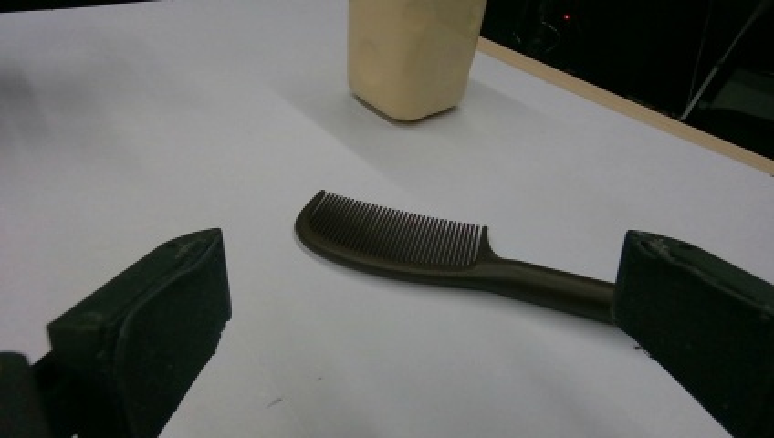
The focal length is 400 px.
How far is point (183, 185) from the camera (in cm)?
24.5
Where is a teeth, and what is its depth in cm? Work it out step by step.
Pixel: (391, 234)
Endpoints: (313, 217), (475, 253)
Size in the image = √((475 - 313)² + (253 - 217)²) = 166 px
True size ≈ 9.2 cm
Distance = focal length · true size / size in the image = 400 · 9.2 / 166 = 22.2 cm
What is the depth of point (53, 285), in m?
0.185
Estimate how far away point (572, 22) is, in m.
1.811
